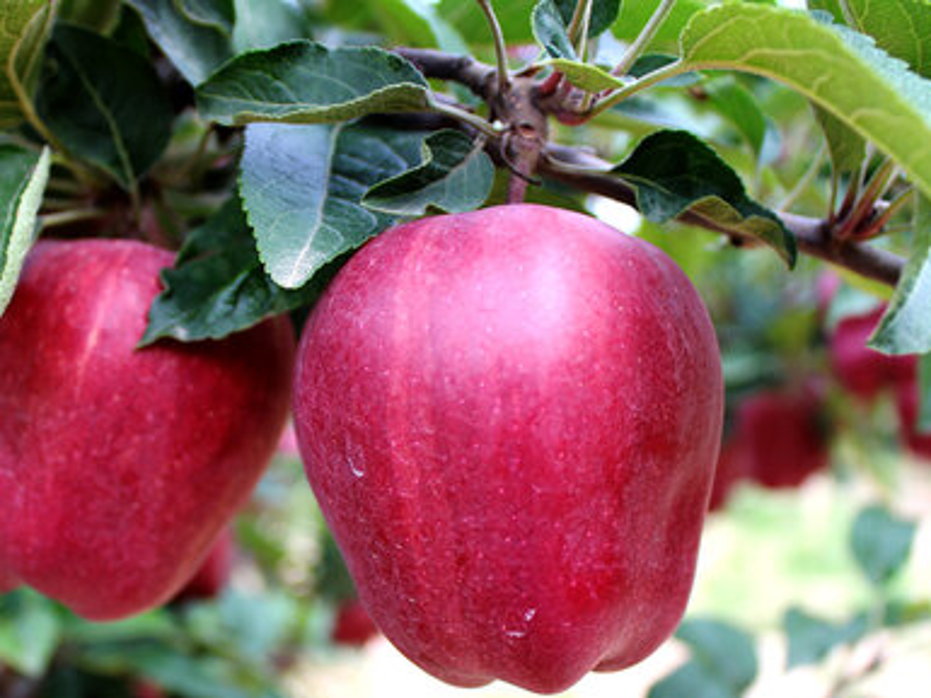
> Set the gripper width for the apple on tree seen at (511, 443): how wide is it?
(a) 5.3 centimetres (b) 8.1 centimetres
b
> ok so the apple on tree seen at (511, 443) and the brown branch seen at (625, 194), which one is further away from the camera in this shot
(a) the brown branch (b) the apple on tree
a
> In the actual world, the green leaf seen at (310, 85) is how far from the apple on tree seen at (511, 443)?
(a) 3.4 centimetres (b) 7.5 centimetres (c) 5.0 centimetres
b
